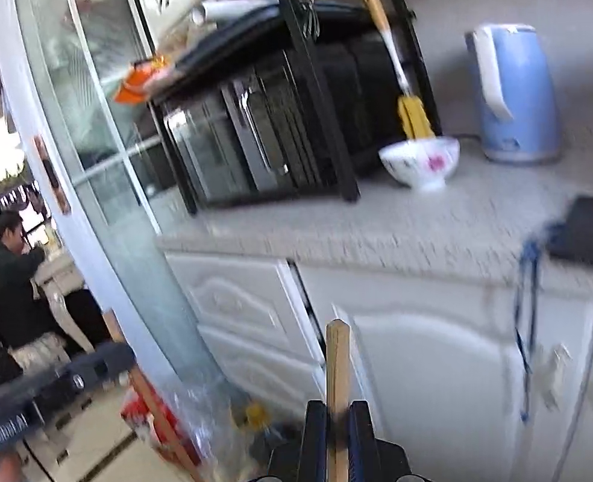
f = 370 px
Where along the depth axis is the spot at pixel (137,35), counting from the camera? Reply in plain English.
Answer:
The distance between the lens and the spot at pixel (137,35) is 881mm.
how far away is the spot at pixel (272,86) from the camera in this shot
Reply in plain English.
Answer:
The spot at pixel (272,86) appears at a camera distance of 564mm.
Do you think the spot at pixel (35,306) or the spot at pixel (220,425) is closer to the camera? Reply in plain English.
Answer:
From the camera's viewpoint, the closer of the spot at pixel (35,306) and the spot at pixel (220,425) is the spot at pixel (220,425).
How far is it from the spot at pixel (297,254) over to the spot at pixel (137,35)? Reply in plain English.
Answer:
From the spot at pixel (297,254) to the spot at pixel (137,35) it is 849mm.
How far is the spot at pixel (297,254) from me, looking through this camera? Reply in plain English.
Answer:
From the viewpoint of this photo, the spot at pixel (297,254) is 545mm away.
